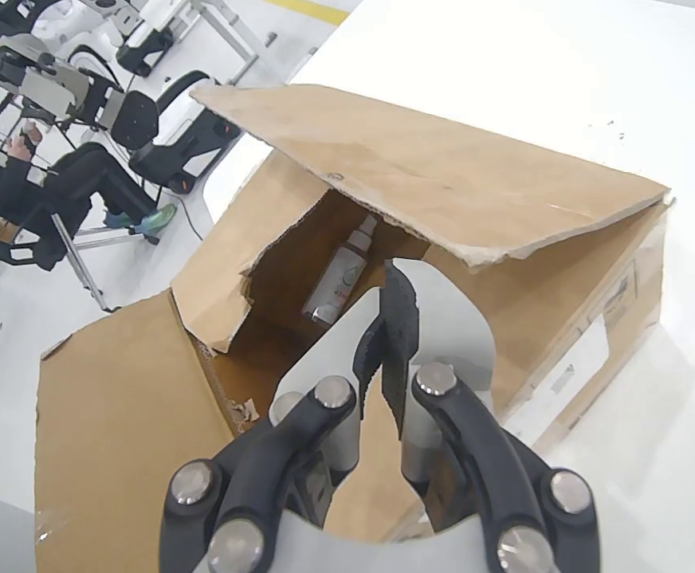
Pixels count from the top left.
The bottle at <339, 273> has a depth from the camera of 41.8 cm.
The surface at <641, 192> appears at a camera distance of 13.6 cm.
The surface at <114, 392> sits 29.0 cm from the camera.
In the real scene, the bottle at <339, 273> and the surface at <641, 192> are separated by 31.0 cm, point to point.
